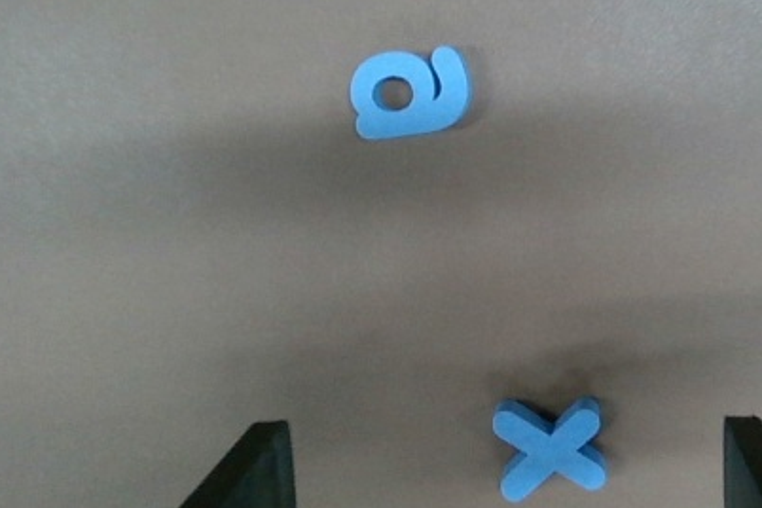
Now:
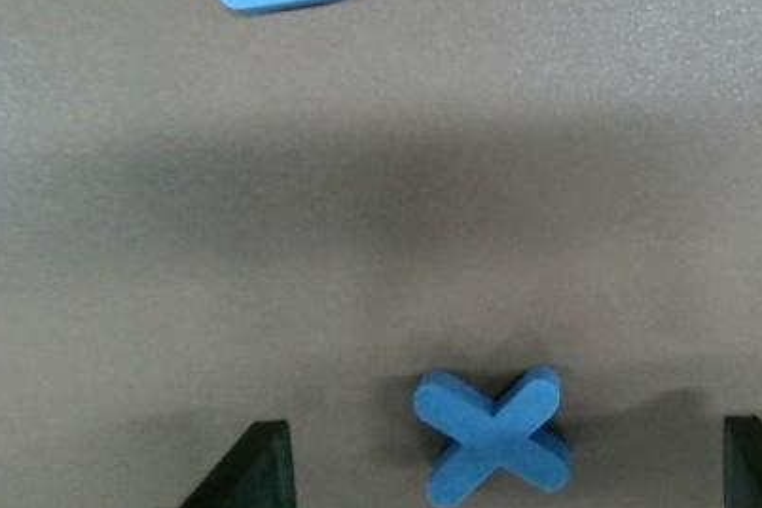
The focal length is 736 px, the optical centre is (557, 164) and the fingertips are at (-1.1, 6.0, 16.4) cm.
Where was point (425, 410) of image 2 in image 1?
[501, 429]
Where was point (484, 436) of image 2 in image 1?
[543, 449]
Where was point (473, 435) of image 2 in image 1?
[535, 448]
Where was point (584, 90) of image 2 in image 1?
[622, 195]
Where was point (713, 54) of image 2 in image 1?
[717, 170]
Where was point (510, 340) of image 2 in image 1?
[563, 377]
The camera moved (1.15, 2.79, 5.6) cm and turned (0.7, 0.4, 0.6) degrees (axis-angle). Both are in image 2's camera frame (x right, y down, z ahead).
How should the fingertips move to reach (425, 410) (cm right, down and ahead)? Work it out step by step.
In image 1: (501, 429)
Lens distortion: small
With the camera's turn undone = (501, 429) rotated by (-0.7, -0.4, -0.6) degrees = (498, 440)
Disparity in x = 498 - 425 = 73 px
Pixels from centre = 498 - 557 = -59 px
Depth = (focal length * move right - pixels from centre * move ahead) / disparity = (736 * 1.15 - (-59) * 5.6) / 73 = (846.4 - (-330.4)) / 73 = 1176.8 / 73 = 16.1 cm
Right of the camera = (x - centre x) * depth / focal length = (425 - 557) * 16.1 / 736 = -2.9 cm
Down from the camera = (y - centre y) * depth / focal length = (410 - 164) * 16.1 / 736 = 5.4 cm
From the fingertips = (right, down, depth) - fingertips = (-2.9, 5.4, 16.1) - (-1.1, 6.0, 16.4) = (-1.8, -0.6, -0.3) cm
Between the fingers? yes
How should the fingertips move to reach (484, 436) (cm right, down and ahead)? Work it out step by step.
In image 1: (543, 449)
Lens distortion: small
With the camera's turn undone = (543, 449) rotated by (-0.7, -0.4, -0.6) degrees = (541, 460)
Disparity in x = 541 - 484 = 57 px
Pixels from centre = 541 - 557 = -16 px
Depth = (focal length * move right - pixels from centre * move ahead) / disparity = (736 * 1.15 - (-16) * 5.6) / 57 = (846.4 - (-89.6)) / 57 = 936 / 57 = 16.4 cm
Right of the camera = (x - centre x) * depth / focal length = (484 - 557) * 16.4 / 736 = -1.6 cm
Down from the camera = (y - centre y) * depth / focal length = (436 - 164) * 16.4 / 736 = 6.1 cm
From the fingertips = (right, down, depth) - fingertips = (-1.6, 6.1, 16.4) - (-1.1, 6.0, 16.4) = (-0.5, 0.1, 0.0) cm
Between the fingers? yes
